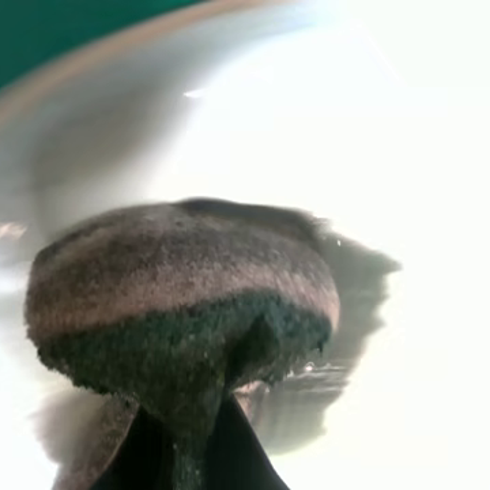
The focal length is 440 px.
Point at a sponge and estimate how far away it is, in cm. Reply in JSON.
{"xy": [184, 301], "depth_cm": 8.1}
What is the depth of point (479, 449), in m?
0.127
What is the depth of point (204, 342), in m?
0.082
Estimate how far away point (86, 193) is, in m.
0.083
